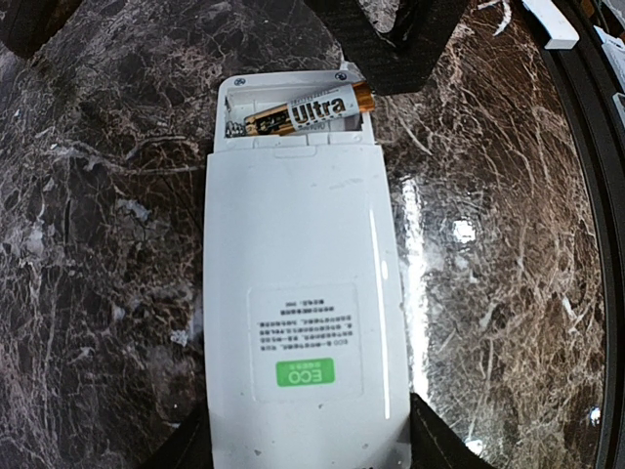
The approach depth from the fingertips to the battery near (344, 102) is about 4.5 cm.
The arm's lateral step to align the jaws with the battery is 1.0 cm to the right.
